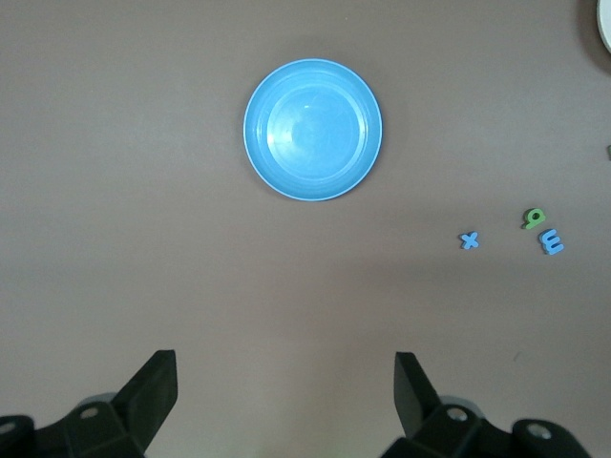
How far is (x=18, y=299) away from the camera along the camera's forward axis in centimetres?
60.6

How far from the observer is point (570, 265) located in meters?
0.576

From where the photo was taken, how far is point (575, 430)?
62.2 centimetres

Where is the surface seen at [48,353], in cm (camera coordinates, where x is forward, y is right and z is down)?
(62.1, -44.1, 20.4)

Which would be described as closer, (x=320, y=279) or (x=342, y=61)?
(x=342, y=61)

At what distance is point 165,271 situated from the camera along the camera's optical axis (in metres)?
0.592

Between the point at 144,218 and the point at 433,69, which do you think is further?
the point at 144,218

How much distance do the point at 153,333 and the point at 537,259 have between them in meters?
0.629

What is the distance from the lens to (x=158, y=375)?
5.24 inches

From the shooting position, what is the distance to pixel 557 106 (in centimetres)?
53.6

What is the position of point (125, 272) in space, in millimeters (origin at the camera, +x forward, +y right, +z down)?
(594, -295, 63)

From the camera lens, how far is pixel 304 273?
0.587 m

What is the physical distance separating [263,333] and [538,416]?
0.486 meters

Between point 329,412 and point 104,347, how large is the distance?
0.396m

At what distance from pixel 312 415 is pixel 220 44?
0.608 meters

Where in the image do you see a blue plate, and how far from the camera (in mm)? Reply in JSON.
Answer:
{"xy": [313, 130], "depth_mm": 542}

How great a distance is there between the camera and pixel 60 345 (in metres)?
0.618
